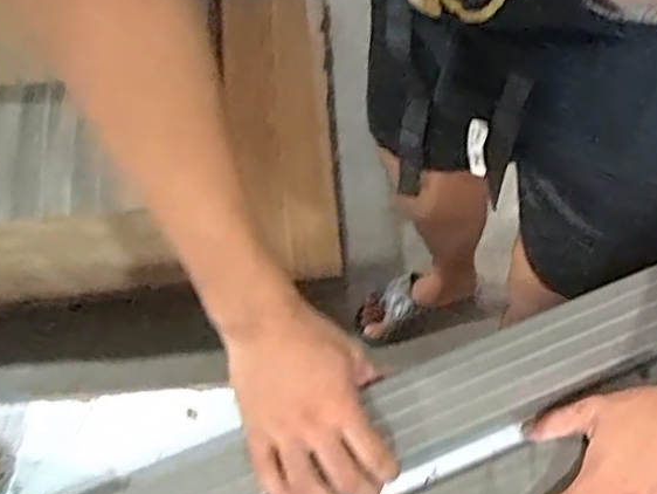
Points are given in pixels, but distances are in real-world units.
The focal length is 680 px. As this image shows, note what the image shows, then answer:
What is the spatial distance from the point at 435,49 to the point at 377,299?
949mm

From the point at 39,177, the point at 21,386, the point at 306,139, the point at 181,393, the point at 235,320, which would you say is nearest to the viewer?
the point at 235,320

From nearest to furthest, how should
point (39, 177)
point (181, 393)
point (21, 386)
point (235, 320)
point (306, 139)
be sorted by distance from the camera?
point (235, 320) < point (181, 393) < point (39, 177) < point (21, 386) < point (306, 139)

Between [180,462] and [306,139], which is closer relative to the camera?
[180,462]

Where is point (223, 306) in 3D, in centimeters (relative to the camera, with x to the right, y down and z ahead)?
(-7.1, 4.4, 48.8)

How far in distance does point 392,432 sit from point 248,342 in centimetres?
12.5

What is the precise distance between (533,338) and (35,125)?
1055mm

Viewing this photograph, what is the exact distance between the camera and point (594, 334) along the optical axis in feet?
1.717

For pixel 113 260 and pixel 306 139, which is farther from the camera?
pixel 306 139

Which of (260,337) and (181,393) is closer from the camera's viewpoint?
(260,337)

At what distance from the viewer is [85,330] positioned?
5.218 ft

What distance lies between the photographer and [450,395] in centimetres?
50.9

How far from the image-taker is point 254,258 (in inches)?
18.44

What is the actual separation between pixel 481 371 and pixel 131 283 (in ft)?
3.484

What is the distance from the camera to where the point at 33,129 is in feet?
4.260

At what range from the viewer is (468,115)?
592 mm

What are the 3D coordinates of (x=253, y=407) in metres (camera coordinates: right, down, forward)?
(-0.054, 0.119, 0.498)

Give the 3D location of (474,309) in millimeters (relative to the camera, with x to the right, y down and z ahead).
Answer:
(339, 148, 1541)

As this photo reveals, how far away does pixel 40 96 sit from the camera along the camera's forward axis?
1.321 metres

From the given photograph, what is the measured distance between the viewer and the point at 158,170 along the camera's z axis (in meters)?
0.425

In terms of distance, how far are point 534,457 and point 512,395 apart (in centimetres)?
5.4

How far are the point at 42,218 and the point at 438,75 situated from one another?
2.847ft

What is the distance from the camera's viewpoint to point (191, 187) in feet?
1.438
